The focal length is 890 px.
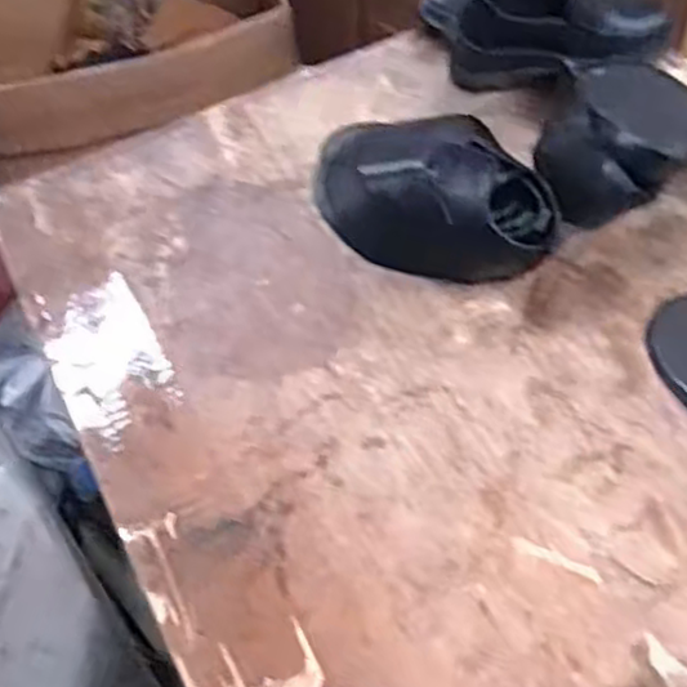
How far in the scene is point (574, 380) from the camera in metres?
0.833

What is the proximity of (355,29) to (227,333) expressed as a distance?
920 mm

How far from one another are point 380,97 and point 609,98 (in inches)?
9.82

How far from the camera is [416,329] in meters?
0.864

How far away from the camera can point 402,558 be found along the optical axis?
741mm

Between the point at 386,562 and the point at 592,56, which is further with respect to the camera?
the point at 592,56

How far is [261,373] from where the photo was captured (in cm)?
85.1

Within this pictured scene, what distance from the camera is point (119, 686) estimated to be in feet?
3.023

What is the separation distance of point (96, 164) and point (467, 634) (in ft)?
2.033

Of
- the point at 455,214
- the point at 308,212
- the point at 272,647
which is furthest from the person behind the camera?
the point at 308,212

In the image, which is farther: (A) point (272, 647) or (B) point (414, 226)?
(B) point (414, 226)

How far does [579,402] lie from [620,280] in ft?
0.486

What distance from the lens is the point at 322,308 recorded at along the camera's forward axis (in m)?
0.882

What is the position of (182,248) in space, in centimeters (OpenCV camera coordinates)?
(-17.1, -10.1, 92.1)

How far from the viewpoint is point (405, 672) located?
2.276 feet

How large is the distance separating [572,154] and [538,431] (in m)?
0.272

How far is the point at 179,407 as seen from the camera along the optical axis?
818 mm

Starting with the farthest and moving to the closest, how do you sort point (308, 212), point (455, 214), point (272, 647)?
point (308, 212) → point (455, 214) → point (272, 647)

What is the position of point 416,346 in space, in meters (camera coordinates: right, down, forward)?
(0.067, 0.000, 0.857)

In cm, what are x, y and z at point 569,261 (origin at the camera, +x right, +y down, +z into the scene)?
(22.3, -8.5, 91.7)

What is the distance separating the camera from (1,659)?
0.626 m

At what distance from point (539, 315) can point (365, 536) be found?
0.276 m
